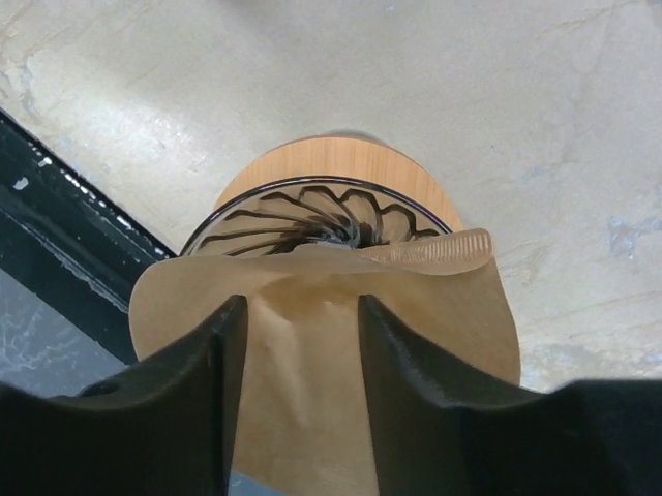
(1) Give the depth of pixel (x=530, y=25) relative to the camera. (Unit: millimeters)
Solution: 293
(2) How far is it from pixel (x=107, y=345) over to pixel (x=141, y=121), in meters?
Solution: 0.198
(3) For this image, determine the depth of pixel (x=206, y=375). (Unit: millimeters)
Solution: 87
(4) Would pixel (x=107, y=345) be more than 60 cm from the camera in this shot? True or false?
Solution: false
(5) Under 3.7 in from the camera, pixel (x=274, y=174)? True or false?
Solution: false
